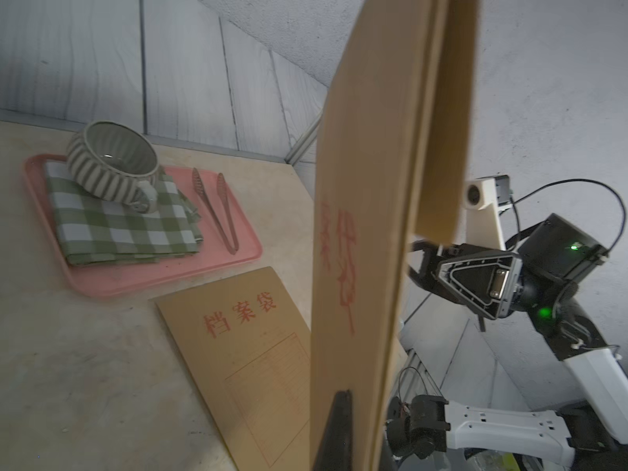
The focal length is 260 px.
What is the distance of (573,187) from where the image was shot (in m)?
0.529

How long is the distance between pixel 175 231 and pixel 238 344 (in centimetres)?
20.7

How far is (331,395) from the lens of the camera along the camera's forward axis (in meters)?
0.096

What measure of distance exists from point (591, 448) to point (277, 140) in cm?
92.3

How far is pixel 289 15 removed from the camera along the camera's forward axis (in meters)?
0.577

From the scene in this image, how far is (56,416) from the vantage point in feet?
0.947

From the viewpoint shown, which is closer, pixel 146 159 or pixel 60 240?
pixel 60 240

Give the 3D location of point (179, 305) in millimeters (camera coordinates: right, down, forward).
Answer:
(-201, 102, 424)

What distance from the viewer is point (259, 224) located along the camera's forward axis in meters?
0.644

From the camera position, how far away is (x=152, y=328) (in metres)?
0.385

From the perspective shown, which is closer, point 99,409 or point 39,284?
point 99,409

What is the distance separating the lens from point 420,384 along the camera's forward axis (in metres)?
0.722

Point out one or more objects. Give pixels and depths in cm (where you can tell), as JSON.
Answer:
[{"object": "striped cup", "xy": [114, 162]}, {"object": "green checked cloth", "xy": [121, 229], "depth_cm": 42.1}, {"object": "pink tray", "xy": [141, 282], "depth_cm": 40.7}]

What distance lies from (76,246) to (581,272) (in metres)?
0.606

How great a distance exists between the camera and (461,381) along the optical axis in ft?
2.414

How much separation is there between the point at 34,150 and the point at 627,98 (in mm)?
1023

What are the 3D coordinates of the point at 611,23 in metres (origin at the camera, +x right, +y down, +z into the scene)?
(0.596, -0.401, 0.480)

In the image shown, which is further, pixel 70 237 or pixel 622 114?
pixel 622 114
